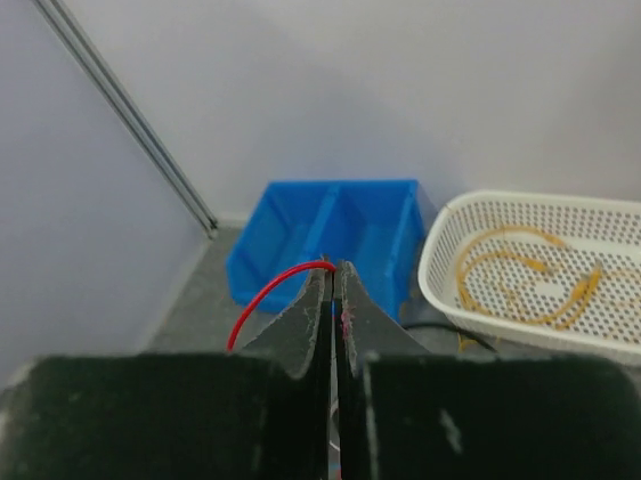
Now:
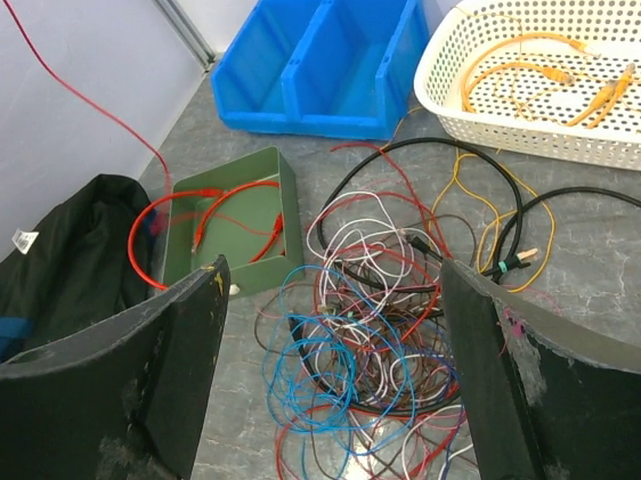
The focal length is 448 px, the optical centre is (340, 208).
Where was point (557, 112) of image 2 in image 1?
[542, 301]
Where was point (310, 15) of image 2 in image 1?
[316, 204]
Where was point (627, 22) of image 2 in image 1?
[590, 224]
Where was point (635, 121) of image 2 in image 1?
[611, 313]
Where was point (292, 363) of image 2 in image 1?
out of view
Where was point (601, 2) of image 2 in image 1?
[567, 208]
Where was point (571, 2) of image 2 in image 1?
[543, 206]
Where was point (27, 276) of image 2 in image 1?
out of view
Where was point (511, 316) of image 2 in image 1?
on the gripper
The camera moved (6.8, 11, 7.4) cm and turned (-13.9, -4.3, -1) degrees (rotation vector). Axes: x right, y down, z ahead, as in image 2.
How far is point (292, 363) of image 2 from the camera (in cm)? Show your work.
Match in image 1: out of view, so can't triangulate
Depth ≈ 53.3 cm
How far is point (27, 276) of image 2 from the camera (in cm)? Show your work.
Match in image 1: out of view, so can't triangulate
Depth ≈ 59.4 cm
